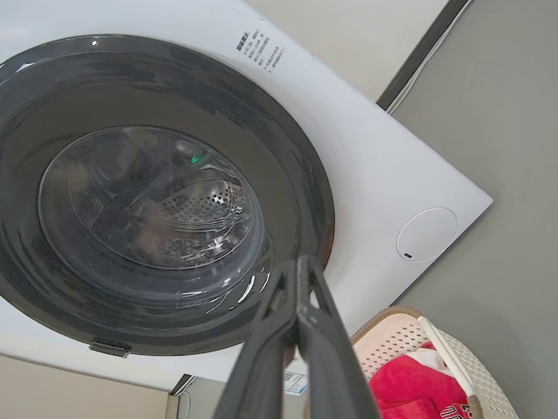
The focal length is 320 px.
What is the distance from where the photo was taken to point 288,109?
0.387 m

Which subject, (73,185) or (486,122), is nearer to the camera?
(73,185)

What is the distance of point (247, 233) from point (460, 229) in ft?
1.098

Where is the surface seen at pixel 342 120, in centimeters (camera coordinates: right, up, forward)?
(7.9, 11.0, 39.8)

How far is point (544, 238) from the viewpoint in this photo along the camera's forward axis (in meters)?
0.437

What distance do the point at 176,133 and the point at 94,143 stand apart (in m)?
0.099

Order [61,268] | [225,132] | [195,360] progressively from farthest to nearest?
[195,360] → [61,268] → [225,132]

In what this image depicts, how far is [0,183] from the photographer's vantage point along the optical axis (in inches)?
14.89

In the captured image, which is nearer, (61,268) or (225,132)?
(225,132)

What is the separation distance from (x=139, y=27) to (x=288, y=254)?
0.322 m

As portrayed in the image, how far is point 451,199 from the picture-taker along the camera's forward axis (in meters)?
0.468

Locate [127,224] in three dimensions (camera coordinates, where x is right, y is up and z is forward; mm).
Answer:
(-222, -23, 485)

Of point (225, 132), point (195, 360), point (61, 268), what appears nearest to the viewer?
point (225, 132)

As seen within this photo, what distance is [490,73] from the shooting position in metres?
0.665

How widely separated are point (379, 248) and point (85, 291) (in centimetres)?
45.8

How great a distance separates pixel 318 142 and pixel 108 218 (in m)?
0.318

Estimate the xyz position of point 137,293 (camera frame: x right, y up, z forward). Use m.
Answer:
(-0.228, -0.136, 0.531)

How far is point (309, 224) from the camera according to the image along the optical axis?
0.429 metres

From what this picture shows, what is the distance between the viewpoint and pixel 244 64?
360 mm

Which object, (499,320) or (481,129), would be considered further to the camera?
(481,129)

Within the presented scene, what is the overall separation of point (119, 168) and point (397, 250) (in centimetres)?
42.3

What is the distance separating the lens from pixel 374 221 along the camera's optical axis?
477 millimetres

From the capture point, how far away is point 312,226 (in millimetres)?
430
